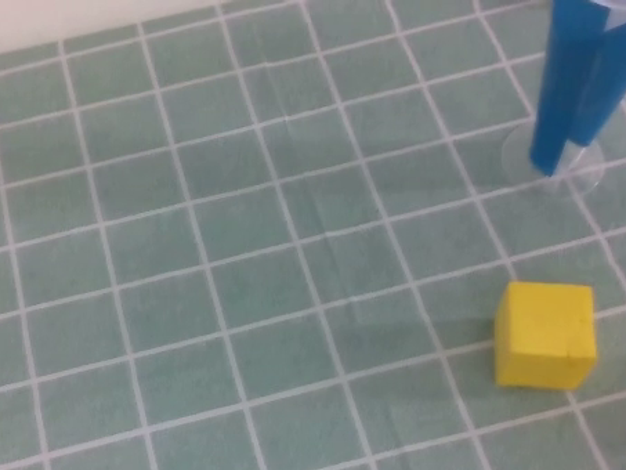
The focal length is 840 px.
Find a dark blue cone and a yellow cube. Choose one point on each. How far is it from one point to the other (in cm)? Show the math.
Dark blue cone: at (587, 76), depth ≈ 37.4 cm
Yellow cube: at (546, 336), depth ≈ 37.5 cm
Difference in the image plane ≈ 11.6 cm
Depth difference = 37.5 - 37.4 = 0.1 cm
Total distance = √(difference in the image plane² + depth difference²) = √(11.6² + 0.1²) = 11.6 cm
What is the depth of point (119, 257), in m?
0.456
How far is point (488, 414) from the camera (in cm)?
40.0
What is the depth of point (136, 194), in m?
0.476
